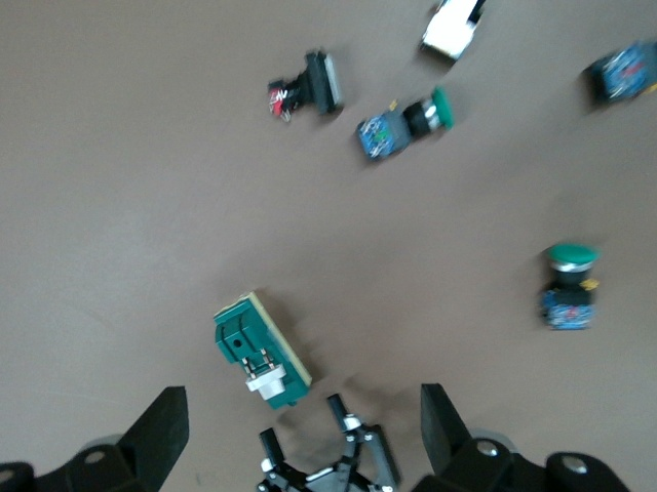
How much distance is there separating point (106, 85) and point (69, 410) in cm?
38.3

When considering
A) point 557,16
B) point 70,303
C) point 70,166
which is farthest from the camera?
point 70,303

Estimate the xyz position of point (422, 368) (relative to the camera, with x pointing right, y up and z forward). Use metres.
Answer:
(0.097, -0.129, 0.422)

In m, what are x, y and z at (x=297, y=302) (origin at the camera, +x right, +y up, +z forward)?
(-0.035, -0.058, 0.416)

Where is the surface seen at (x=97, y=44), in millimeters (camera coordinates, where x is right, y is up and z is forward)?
(-220, 191, 369)

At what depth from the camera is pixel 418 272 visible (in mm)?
396

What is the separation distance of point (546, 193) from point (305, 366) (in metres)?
0.298

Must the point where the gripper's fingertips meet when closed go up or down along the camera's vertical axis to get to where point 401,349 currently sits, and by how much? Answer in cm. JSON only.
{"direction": "down", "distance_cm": 4.7}

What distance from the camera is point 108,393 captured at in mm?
467

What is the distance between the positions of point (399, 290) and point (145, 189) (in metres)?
0.277

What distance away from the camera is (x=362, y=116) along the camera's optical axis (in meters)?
0.363

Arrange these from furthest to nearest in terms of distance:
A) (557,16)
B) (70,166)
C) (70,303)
(70,303), (70,166), (557,16)

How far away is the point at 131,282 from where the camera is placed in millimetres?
427

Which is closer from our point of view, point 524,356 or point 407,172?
point 407,172

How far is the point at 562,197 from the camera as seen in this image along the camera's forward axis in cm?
36.5

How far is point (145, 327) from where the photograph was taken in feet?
1.443

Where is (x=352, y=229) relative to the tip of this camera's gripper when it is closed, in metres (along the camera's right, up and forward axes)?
(0.032, 0.078, 0.227)

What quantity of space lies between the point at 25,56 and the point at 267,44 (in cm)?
23.7

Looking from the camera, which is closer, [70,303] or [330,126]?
[330,126]

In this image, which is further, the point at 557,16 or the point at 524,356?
the point at 524,356

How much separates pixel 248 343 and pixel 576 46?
39.2cm

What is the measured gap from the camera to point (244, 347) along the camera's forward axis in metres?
0.382

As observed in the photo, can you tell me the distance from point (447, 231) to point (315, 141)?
152 millimetres

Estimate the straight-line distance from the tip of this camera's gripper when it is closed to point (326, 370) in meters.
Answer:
0.280

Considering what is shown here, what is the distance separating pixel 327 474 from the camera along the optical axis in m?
0.382

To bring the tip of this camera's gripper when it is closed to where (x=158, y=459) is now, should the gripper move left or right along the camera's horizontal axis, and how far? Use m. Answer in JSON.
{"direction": "left", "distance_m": 0.043}

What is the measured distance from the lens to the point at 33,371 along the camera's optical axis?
469 mm
